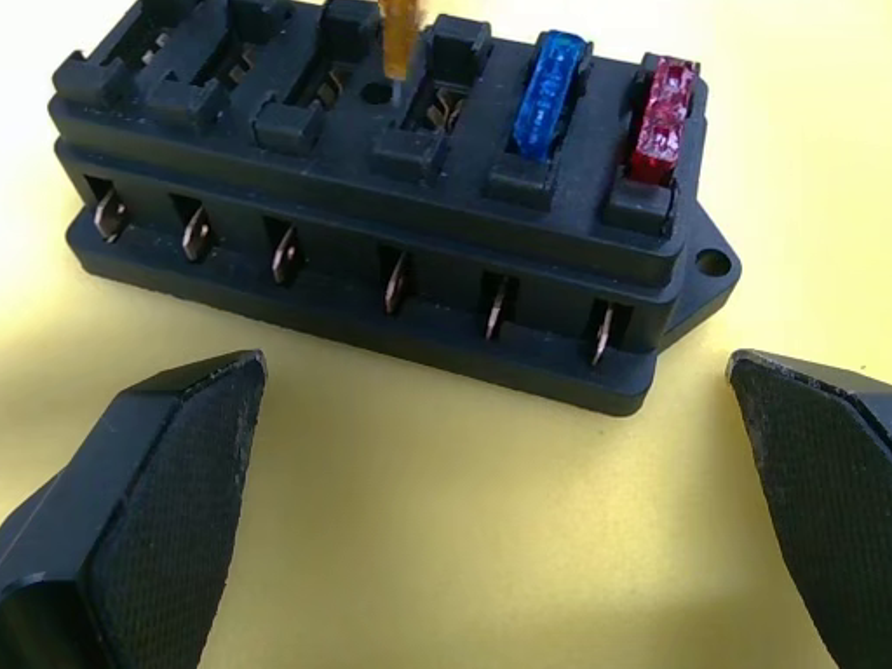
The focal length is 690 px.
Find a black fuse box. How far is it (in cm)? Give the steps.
Position in the image: (250, 171)
Edges: (55, 81), (738, 263)
Apparent size = √((738 − 55)² + (263 − 81)²) = 707 px
Actual size ≈ 10.2 cm
Depth = focal length × actual size ÷ apparent size = 690 × 10.2 ÷ 707 = 10.0 cm
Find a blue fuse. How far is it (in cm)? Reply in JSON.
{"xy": [563, 49], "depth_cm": 9.2}
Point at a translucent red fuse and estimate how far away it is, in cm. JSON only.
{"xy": [675, 75], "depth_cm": 9.0}
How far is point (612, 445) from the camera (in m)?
0.101
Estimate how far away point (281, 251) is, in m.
0.100
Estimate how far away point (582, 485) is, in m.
0.097
